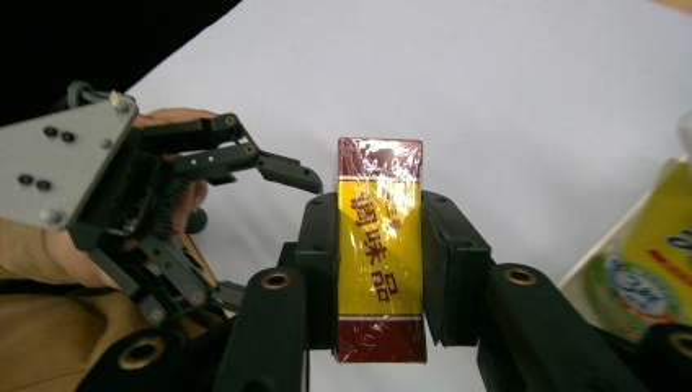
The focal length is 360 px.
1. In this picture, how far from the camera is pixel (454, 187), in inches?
12.9 inches
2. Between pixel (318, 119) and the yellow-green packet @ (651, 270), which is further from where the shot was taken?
Pixel (318, 119)
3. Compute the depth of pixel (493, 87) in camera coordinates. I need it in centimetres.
36.1 centimetres
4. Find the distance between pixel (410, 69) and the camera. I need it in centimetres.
39.8 centimetres
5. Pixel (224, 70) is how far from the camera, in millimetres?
475 millimetres
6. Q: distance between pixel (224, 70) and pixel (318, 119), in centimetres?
17.2 centimetres
